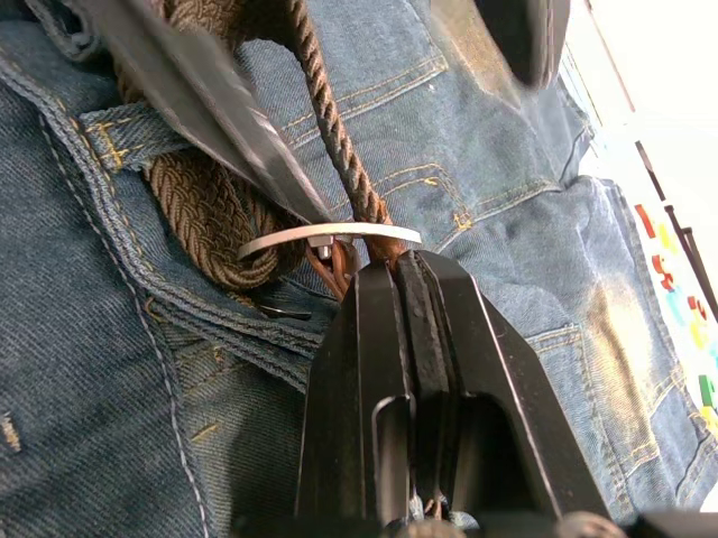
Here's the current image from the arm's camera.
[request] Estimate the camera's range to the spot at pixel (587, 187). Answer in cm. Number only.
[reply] 29.7
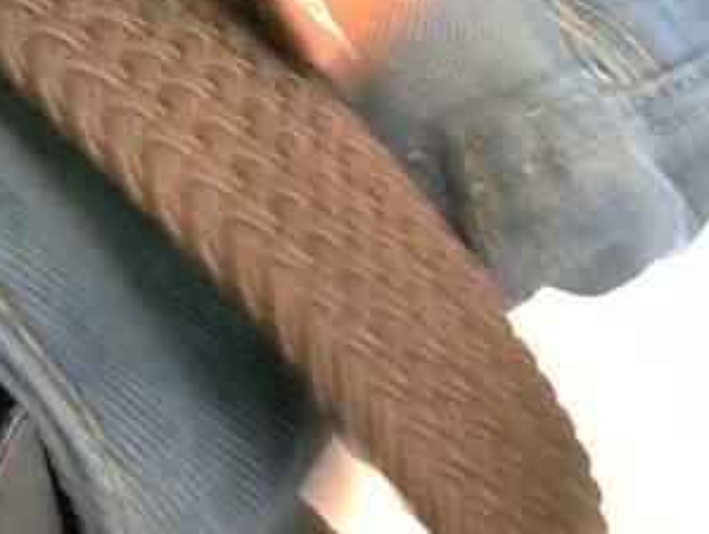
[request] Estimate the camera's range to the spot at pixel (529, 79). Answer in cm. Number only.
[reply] 13.3
